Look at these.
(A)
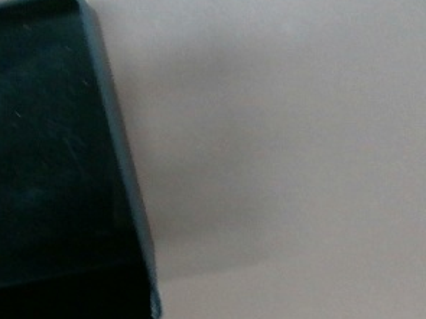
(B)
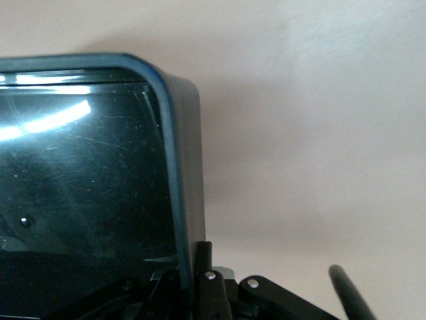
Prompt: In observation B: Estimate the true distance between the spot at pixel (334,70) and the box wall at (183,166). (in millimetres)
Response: 230 mm.

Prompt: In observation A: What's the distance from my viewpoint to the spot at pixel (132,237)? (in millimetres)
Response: 488 mm.

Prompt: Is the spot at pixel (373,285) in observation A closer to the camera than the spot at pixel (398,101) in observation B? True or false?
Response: False.

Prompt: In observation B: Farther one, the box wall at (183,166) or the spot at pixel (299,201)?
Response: The spot at pixel (299,201).

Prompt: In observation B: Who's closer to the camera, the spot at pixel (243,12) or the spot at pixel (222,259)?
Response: The spot at pixel (243,12).

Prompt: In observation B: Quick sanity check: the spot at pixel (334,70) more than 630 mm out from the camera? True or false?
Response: False.

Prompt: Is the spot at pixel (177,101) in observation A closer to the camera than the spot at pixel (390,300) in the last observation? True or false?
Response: False.

